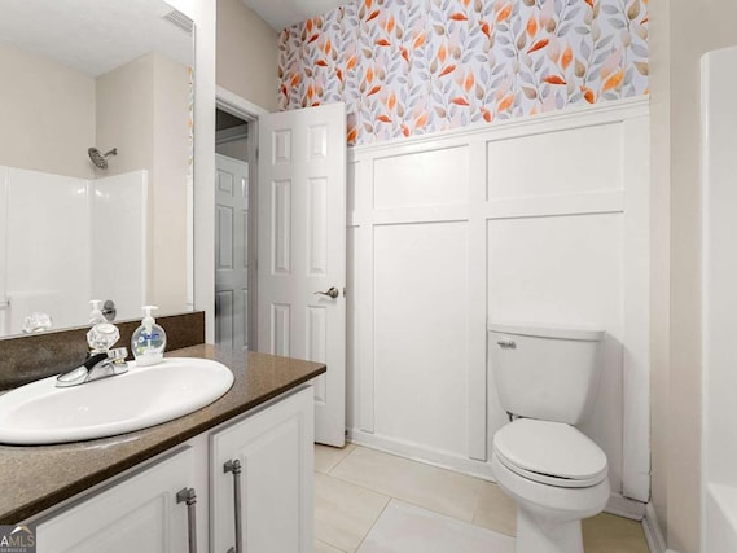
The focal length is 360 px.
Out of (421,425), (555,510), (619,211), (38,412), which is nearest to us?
(38,412)

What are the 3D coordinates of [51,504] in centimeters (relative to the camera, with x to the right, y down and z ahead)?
(-43, 31, 49)

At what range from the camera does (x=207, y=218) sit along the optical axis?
1.44 metres

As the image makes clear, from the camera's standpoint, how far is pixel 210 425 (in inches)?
28.3

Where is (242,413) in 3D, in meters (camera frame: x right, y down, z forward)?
(-0.29, 0.31, 0.82)

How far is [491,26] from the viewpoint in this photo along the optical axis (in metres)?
1.85

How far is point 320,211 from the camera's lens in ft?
7.16

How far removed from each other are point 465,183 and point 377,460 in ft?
5.28

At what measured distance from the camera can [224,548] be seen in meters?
0.79

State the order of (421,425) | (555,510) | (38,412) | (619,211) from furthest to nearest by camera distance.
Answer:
(421,425) → (619,211) → (555,510) → (38,412)

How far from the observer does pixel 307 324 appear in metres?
2.23

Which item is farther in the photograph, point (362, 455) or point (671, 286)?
point (362, 455)

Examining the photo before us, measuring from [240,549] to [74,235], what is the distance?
925 mm

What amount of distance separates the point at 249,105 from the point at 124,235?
57.9 inches

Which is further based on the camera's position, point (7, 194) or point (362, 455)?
point (362, 455)

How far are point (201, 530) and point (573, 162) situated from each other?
6.34 ft

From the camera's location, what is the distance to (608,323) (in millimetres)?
1641

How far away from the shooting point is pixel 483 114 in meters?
1.88

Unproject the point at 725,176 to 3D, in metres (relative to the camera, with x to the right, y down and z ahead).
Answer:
(1.17, -0.33, 1.18)

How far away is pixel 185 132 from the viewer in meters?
1.33

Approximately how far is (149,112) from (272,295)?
1.34 meters

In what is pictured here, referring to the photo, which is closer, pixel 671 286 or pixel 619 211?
pixel 671 286

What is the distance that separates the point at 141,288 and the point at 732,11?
214 cm
